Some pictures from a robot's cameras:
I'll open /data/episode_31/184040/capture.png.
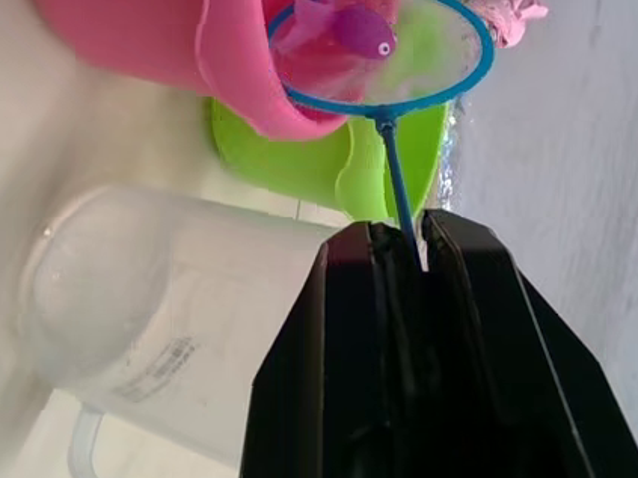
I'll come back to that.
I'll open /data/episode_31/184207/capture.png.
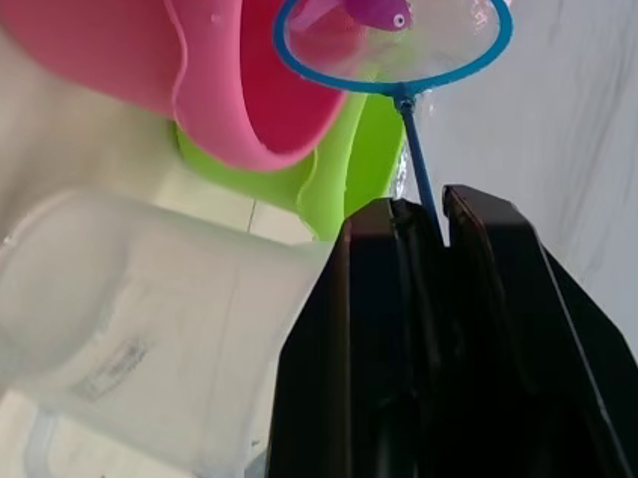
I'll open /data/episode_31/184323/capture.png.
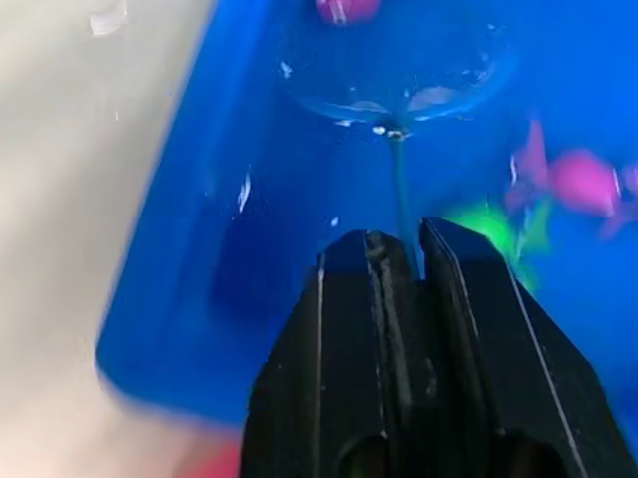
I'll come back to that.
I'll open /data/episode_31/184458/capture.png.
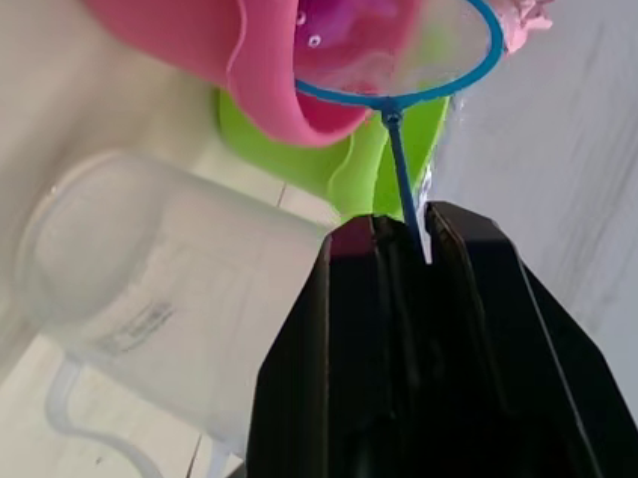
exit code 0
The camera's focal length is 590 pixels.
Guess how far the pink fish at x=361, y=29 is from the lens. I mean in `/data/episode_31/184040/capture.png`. 18.6 centimeters
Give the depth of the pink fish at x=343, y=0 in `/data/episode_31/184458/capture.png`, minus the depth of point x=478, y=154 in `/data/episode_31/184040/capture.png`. -54.2 centimeters
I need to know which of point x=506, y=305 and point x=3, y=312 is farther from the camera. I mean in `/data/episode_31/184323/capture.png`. Point x=3, y=312
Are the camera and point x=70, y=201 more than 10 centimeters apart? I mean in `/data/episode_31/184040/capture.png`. Yes
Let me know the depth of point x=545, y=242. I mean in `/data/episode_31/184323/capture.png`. 16.7 centimeters
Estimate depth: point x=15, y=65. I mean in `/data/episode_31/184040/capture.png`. 19.6 centimeters
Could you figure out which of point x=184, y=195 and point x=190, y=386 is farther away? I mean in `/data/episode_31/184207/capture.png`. Point x=184, y=195
